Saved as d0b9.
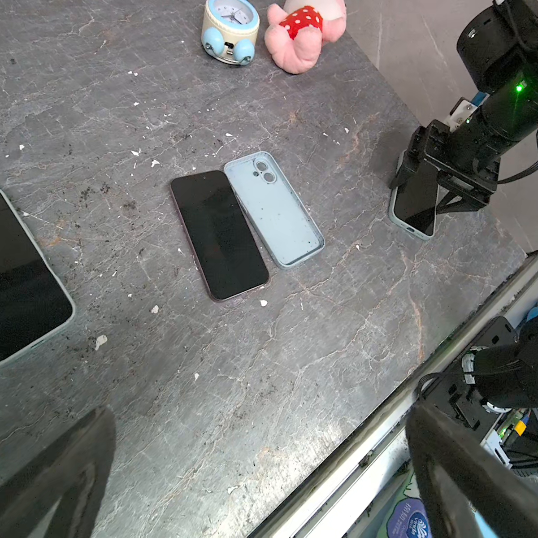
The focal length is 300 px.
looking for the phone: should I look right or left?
Left
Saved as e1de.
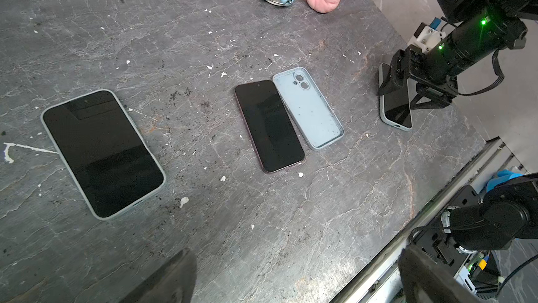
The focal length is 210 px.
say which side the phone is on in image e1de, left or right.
Left
